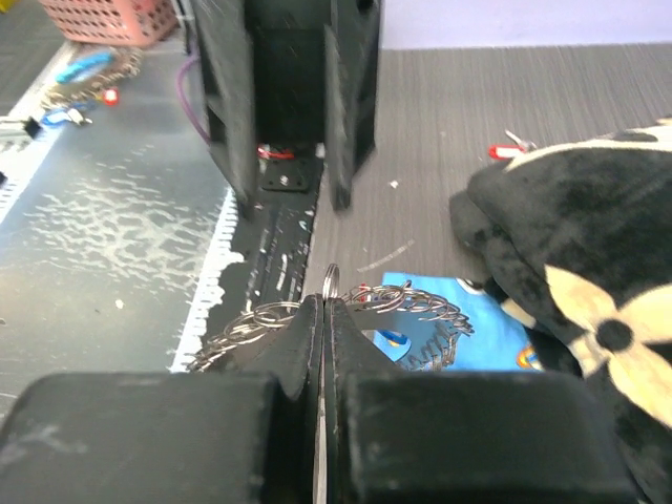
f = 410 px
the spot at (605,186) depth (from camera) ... 321 mm
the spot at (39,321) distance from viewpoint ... 499 mm
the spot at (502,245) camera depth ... 400 mm
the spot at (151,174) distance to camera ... 618 mm
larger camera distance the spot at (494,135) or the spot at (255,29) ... The spot at (494,135)
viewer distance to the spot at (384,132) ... 623 mm
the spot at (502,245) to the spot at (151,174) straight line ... 500 mm
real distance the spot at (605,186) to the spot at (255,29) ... 291 mm
